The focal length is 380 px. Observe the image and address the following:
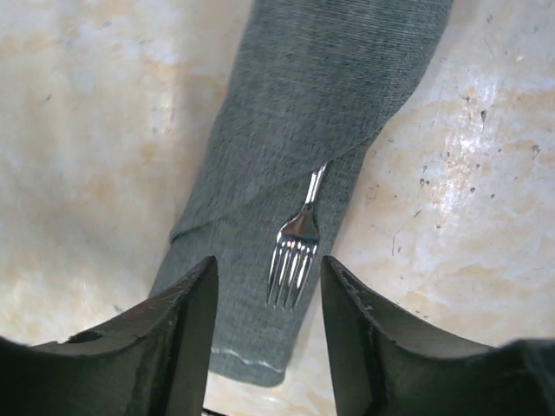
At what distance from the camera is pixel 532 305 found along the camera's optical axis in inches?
8.00

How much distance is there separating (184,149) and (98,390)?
0.604ft

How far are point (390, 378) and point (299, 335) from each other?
7.84 inches

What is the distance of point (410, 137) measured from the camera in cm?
18.7

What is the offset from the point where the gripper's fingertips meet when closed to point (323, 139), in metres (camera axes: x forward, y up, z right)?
(0.017, 0.052, 0.023)

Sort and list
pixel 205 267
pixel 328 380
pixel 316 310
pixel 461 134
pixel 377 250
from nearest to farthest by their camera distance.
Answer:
1. pixel 205 267
2. pixel 461 134
3. pixel 377 250
4. pixel 316 310
5. pixel 328 380

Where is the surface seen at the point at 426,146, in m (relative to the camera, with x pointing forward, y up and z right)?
(0.187, 0.031, 0.074)

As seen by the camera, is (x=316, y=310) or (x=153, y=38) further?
(x=316, y=310)

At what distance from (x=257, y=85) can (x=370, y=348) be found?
126 mm

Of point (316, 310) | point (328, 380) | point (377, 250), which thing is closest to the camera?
point (377, 250)

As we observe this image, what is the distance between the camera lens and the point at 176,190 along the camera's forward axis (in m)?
0.233

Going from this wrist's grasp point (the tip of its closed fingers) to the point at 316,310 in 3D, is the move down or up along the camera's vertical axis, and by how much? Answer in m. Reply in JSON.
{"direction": "down", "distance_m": 0.043}

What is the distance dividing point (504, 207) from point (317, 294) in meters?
0.114

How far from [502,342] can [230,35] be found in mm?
229

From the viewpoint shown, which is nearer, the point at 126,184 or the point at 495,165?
the point at 495,165

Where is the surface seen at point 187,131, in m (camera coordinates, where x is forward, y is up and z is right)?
(0.216, 0.044, -0.052)

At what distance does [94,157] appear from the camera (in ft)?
0.782

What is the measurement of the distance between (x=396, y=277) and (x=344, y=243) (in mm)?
37

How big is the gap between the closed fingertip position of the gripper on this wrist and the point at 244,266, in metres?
0.069

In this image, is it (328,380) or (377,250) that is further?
(328,380)

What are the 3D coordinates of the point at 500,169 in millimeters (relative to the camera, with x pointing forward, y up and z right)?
(182, 19, 110)

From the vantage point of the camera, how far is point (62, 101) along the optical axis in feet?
0.753

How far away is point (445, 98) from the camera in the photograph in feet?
0.581

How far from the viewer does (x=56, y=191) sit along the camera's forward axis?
10.11 inches

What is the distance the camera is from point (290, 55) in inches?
6.17

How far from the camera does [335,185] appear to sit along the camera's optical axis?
0.184m

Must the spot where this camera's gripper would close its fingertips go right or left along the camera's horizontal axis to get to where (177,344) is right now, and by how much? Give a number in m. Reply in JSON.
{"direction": "left", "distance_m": 0.019}
